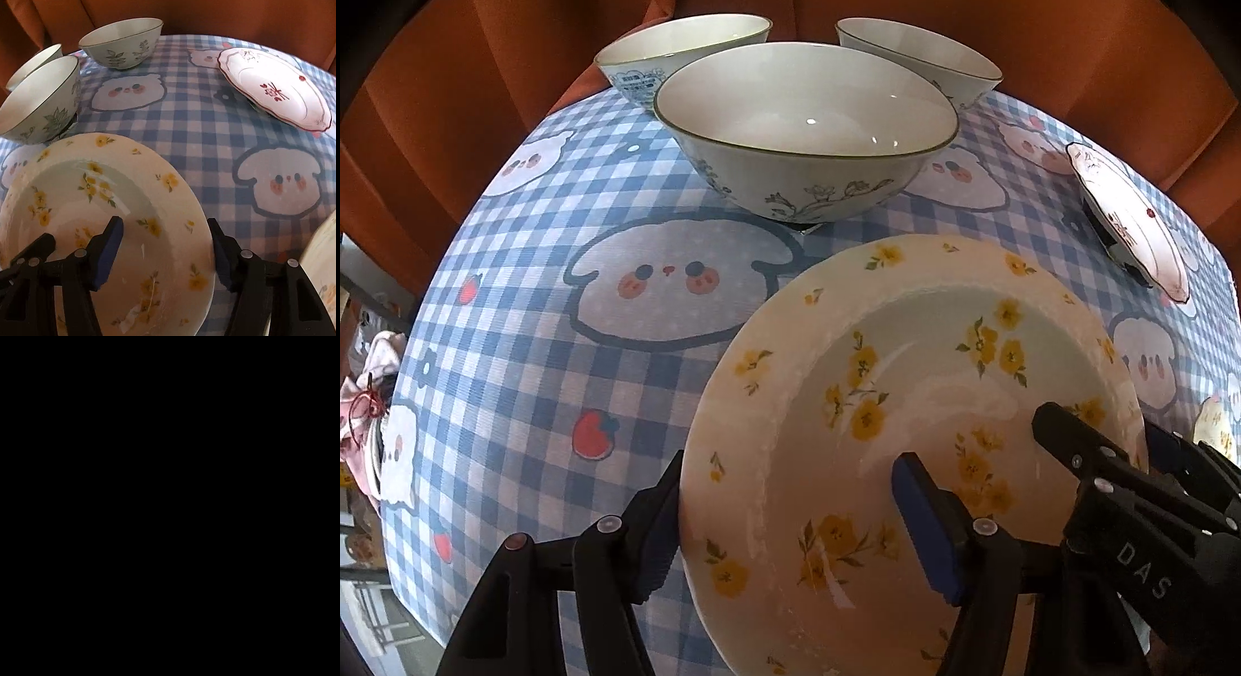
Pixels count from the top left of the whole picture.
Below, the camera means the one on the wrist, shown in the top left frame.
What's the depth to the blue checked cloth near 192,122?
17 cm.
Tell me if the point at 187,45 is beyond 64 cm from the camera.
Nope.
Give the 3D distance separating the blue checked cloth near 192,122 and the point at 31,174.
17 cm.
